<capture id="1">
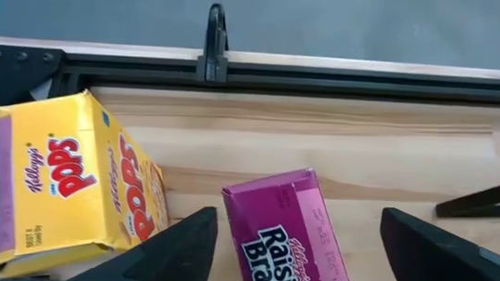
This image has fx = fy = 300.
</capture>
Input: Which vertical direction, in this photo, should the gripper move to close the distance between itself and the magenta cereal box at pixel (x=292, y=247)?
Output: Down
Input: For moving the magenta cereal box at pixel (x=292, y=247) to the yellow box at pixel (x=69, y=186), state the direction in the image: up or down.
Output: Up
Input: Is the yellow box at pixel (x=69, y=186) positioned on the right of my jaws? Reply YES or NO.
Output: NO
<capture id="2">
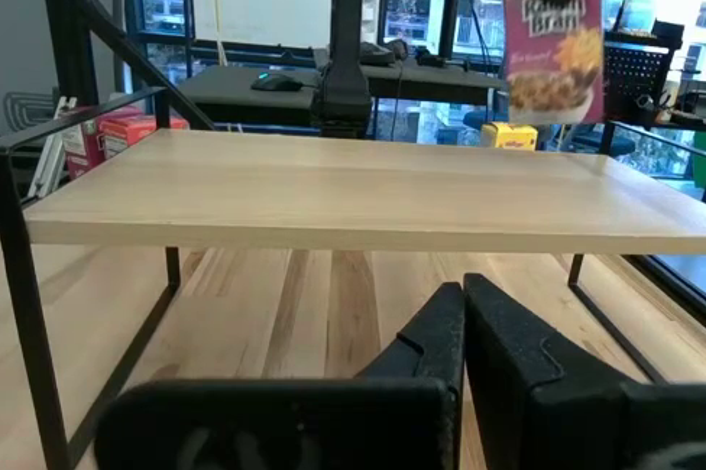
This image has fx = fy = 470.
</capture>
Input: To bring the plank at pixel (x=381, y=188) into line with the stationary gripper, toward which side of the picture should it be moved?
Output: Right
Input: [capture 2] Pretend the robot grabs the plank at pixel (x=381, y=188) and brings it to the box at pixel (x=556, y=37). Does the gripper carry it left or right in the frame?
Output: Right
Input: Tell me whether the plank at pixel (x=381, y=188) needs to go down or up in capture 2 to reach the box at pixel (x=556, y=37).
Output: Up
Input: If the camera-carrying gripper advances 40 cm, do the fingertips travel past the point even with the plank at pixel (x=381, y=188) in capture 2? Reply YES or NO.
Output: YES
